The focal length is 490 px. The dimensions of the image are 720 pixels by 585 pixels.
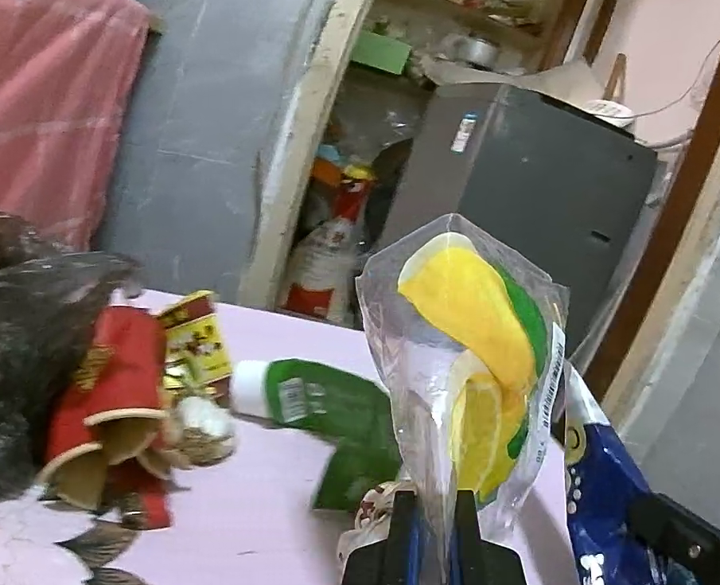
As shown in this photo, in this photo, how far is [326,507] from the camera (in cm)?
20.9

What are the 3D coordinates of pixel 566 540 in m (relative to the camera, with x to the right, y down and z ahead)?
(0.112, 0.134, 0.224)

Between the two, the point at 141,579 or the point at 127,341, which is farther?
the point at 127,341

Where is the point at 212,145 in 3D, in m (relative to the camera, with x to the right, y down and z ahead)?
(-0.200, -0.201, 0.615)

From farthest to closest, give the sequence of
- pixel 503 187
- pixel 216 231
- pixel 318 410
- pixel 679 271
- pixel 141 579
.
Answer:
pixel 503 187 > pixel 679 271 > pixel 216 231 > pixel 318 410 > pixel 141 579

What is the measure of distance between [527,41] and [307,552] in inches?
82.36

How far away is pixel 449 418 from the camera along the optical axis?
0.374ft

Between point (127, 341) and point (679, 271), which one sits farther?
point (679, 271)

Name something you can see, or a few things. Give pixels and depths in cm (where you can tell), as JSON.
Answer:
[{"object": "dark plastic bag", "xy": [2, 354]}, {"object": "green pouch", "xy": [344, 425], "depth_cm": 25.5}, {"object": "blue packet", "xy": [608, 528], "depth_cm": 16.5}]

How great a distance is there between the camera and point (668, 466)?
31.25 inches

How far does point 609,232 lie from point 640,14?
3.074 ft

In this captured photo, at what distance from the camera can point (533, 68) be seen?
1762 millimetres

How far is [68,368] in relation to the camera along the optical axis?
0.566 ft

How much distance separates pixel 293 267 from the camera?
5.347ft

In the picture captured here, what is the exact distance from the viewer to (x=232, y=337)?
1.151 feet

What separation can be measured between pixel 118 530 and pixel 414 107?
180.1 centimetres

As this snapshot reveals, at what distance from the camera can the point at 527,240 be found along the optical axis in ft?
3.60
